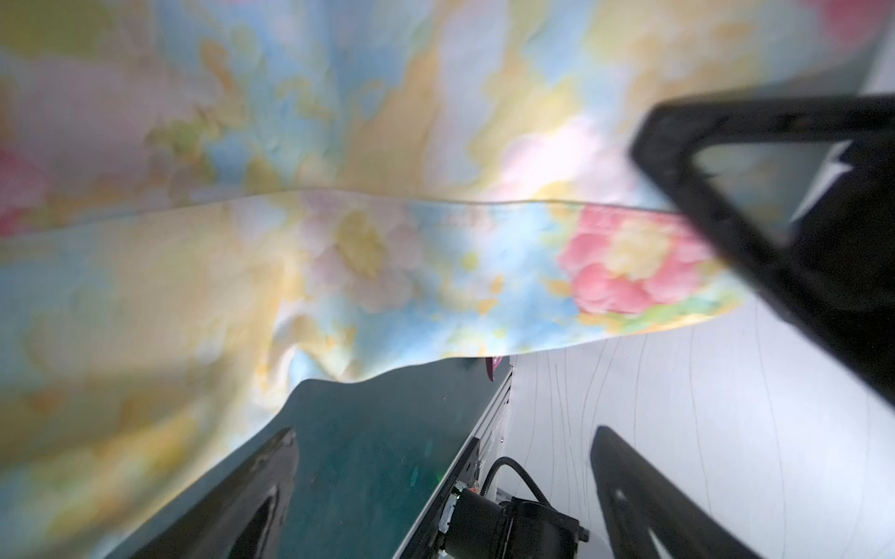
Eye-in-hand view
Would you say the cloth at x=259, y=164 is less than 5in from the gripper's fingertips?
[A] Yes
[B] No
[A]
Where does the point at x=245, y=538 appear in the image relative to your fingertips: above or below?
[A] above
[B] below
[B]
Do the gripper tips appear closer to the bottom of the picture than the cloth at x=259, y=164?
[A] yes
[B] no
[A]
